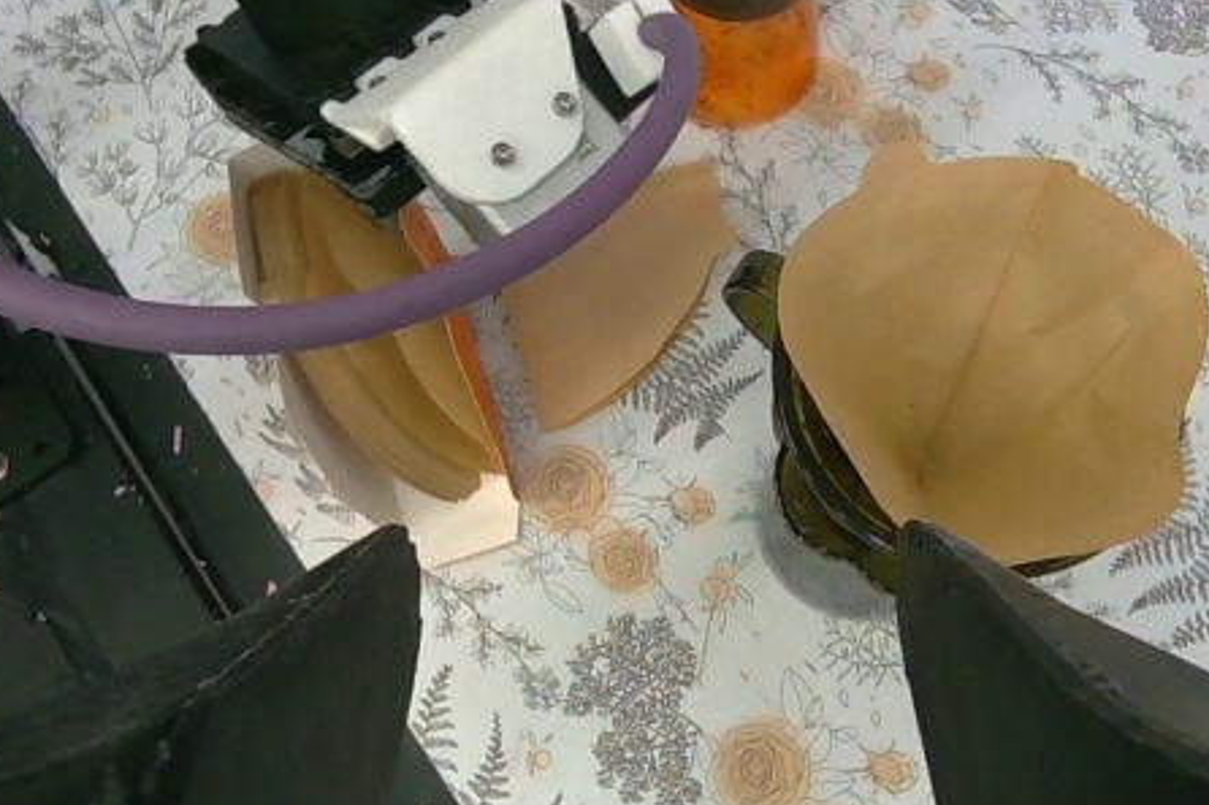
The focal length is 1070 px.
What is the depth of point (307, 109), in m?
0.279
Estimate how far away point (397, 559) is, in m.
0.135
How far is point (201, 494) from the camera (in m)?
0.486
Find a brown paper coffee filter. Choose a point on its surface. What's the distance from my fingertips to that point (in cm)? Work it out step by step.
Where the fingertips would meet: at (651, 553), depth: about 14.9 cm
Brown paper coffee filter: at (993, 334), depth: about 30.0 cm
Ahead = object depth - fingertip depth = 30.0 - 14.9 = 15.1 cm
Right of the fingertips: about 9.5 cm
Down from the fingertips: about -4.2 cm
Total distance = sqrt(ahead^2 + right^2 + down^2) = sqrt(15.1^2 + 9.5^2 + (-4.2)^2) = 18.3 cm
